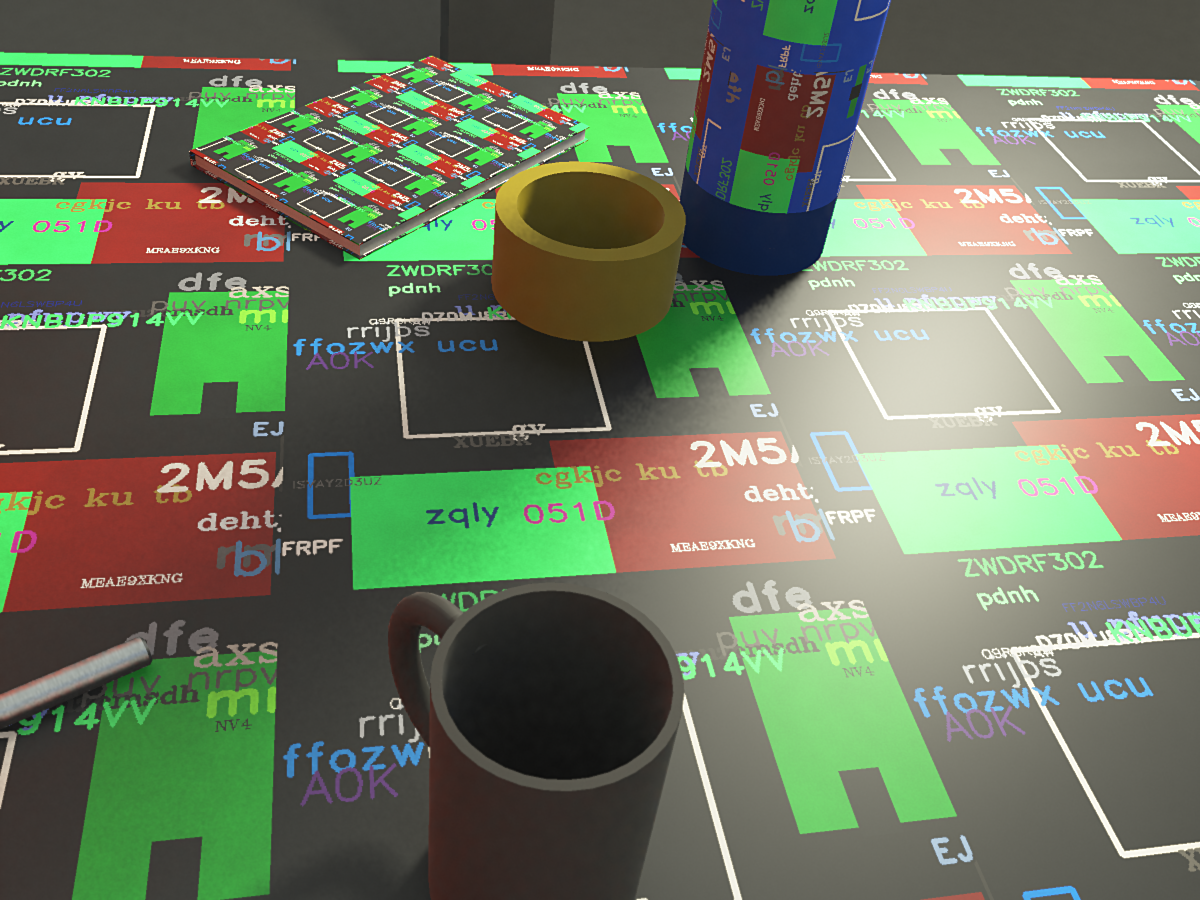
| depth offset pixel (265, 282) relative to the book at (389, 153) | -9.3 cm |
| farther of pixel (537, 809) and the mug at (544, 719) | the mug at (544, 719) |
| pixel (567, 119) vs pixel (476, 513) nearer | pixel (476, 513) |
